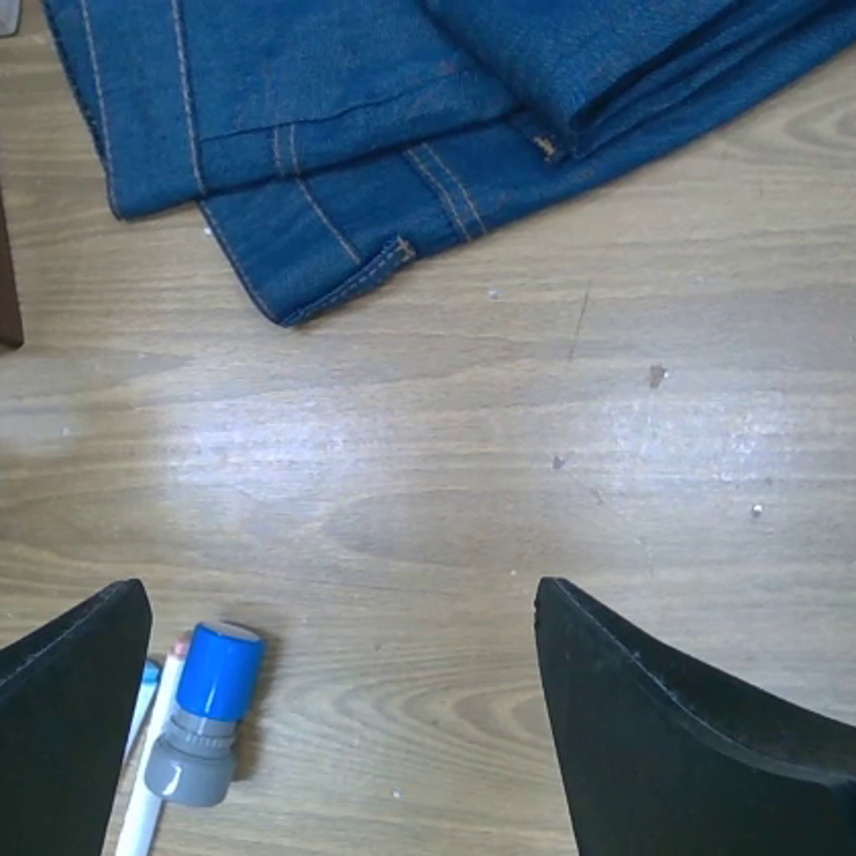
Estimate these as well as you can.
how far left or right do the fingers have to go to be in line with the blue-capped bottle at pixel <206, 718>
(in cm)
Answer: left by 5.4 cm
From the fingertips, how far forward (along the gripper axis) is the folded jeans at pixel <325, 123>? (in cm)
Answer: about 22.2 cm
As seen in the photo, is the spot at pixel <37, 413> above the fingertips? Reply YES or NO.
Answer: YES
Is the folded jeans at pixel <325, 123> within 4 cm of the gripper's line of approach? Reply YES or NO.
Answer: YES
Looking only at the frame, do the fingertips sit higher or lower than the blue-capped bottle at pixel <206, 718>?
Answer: higher
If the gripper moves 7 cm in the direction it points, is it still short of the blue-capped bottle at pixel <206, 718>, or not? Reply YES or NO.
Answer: NO
